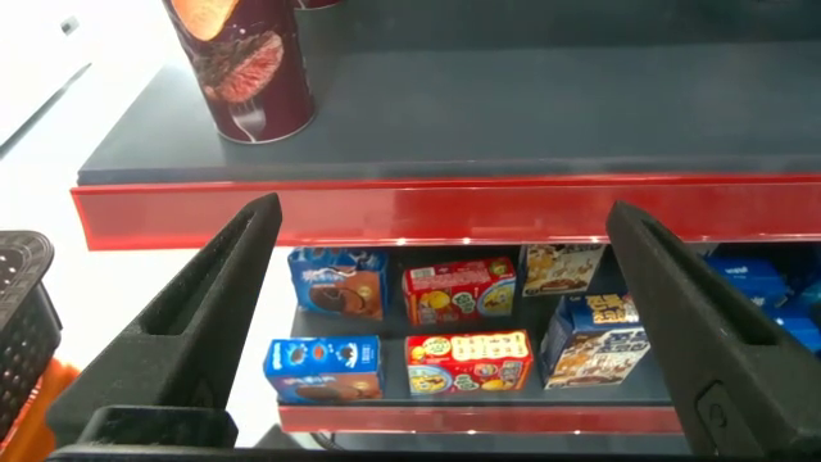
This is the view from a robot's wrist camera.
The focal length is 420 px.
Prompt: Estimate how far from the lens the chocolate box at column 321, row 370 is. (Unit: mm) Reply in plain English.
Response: Seen from the camera, the chocolate box at column 321, row 370 lies at a depth of 464 millimeters.

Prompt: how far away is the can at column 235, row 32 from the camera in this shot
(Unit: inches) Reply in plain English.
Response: The distance between the lens and the can at column 235, row 32 is 8.1 inches.

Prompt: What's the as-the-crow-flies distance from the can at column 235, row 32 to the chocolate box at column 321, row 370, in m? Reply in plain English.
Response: Going straight from the can at column 235, row 32 to the chocolate box at column 321, row 370 covers 0.359 meters.

